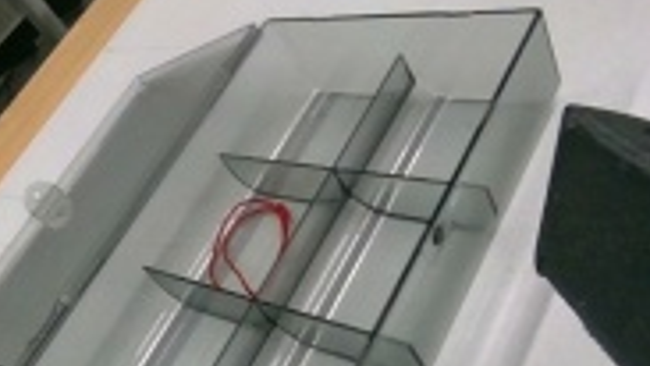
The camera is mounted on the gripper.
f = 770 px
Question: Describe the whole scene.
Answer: An open, see-through plastic case with crossing dividers sits on a white surface. A loop of thin red cord or wire lies in one of its compartments. A dark object is at the right, and a light wooden edge shows at the upper left.

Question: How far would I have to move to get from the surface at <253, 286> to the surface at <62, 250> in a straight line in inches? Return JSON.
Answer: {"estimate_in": 4.8}

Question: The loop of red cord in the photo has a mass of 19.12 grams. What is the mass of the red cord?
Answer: 19.12 grams

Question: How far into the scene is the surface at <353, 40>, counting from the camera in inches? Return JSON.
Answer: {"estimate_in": 12.6}

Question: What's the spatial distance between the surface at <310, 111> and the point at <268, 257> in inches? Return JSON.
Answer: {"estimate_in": 3.2}

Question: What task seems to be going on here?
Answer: It looks like something is being put into or taken out of a divided case, though the photo alone doesn't make it certain.

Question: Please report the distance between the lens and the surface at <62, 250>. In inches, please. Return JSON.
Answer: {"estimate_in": 14.4}

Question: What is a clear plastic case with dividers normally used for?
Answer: Storing and sorting small items

